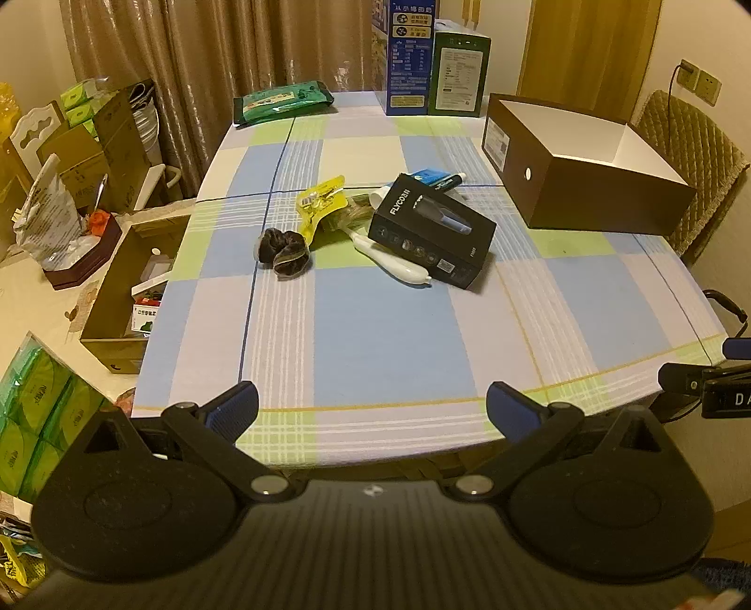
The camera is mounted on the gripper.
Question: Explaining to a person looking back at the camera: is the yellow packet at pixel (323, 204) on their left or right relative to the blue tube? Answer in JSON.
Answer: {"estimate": "right"}

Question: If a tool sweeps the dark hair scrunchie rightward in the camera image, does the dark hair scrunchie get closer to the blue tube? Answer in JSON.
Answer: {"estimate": "yes"}

